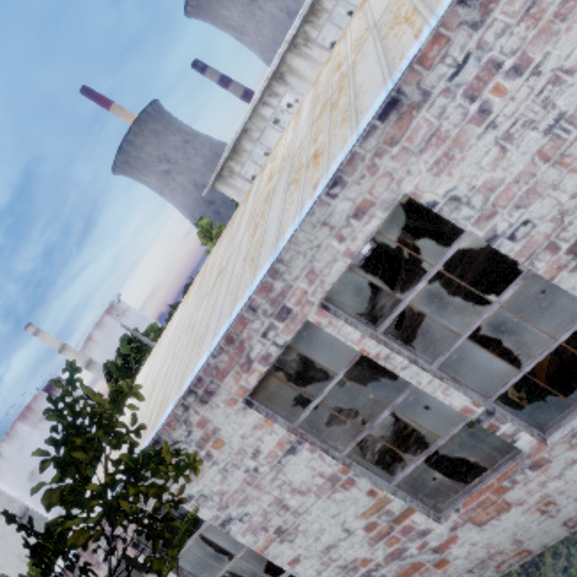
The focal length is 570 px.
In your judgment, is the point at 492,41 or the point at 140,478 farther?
the point at 140,478

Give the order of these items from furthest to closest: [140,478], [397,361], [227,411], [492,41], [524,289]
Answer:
[524,289] → [227,411] → [397,361] → [140,478] → [492,41]

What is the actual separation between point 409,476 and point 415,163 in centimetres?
800

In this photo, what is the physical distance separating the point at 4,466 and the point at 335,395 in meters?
69.3

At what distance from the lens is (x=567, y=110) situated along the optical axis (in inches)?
206

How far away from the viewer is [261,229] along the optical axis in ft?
27.1

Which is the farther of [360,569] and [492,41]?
[360,569]

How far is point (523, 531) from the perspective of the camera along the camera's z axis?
26.6 feet

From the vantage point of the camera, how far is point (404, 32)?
573 cm

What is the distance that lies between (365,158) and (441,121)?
796 mm

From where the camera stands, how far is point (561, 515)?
25.6 ft

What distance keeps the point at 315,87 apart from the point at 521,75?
573 centimetres

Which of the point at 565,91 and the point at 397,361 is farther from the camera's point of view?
the point at 397,361

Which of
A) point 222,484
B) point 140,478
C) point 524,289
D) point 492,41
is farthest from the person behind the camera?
point 524,289

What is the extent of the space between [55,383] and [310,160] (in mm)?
4102

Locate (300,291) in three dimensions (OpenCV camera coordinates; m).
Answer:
(0.11, -0.01, 6.78)

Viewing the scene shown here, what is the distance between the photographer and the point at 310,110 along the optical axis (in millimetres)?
9481

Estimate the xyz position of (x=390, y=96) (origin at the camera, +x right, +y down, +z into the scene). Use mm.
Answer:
(960, -1872, 5415)

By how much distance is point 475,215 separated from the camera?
5.91 metres

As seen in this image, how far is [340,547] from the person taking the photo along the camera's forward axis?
29.6 feet

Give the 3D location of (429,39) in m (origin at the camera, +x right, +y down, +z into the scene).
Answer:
(1.26, -2.28, 5.09)

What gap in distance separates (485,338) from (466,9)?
832cm

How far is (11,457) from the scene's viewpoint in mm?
72804
